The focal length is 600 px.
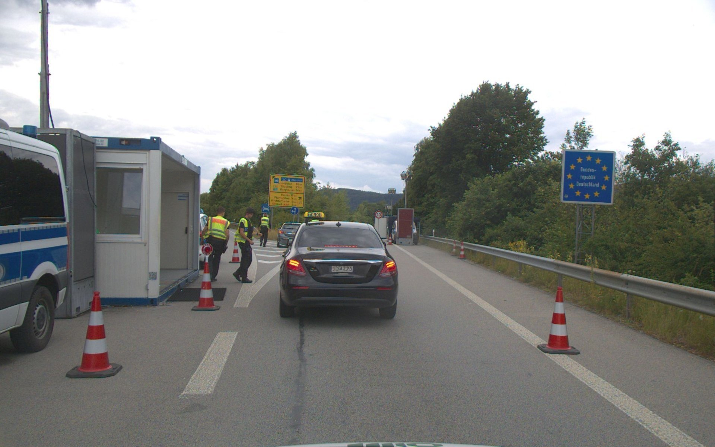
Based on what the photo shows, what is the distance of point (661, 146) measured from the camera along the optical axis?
58.8ft

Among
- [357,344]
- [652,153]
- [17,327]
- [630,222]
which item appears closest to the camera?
[17,327]

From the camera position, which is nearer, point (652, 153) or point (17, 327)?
point (17, 327)

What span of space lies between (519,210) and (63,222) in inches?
932

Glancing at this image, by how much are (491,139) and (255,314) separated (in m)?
37.4

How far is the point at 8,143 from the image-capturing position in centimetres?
610

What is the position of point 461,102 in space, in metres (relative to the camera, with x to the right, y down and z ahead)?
(7.65, -8.69, 46.86)

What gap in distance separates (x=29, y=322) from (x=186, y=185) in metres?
10.1

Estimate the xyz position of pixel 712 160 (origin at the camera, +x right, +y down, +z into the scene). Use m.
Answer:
(12.46, -2.01, 21.43)

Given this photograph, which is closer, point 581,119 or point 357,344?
point 357,344

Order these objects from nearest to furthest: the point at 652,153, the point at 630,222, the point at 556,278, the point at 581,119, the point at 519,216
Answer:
the point at 556,278, the point at 630,222, the point at 652,153, the point at 519,216, the point at 581,119

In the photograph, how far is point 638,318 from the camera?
994cm

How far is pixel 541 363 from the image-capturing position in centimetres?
714

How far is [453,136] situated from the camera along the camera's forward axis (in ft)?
153

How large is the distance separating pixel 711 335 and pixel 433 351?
142 inches

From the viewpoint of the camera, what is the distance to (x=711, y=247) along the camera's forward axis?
12.5 m

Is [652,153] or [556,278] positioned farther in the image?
[652,153]

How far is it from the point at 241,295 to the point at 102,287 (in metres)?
2.69

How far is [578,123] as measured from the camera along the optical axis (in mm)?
34628

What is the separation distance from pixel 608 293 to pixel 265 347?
23.6 ft

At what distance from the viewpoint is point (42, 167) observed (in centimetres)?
695

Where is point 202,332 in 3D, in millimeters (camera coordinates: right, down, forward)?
(-2156, 1444, 8058)

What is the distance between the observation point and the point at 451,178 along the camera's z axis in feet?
156
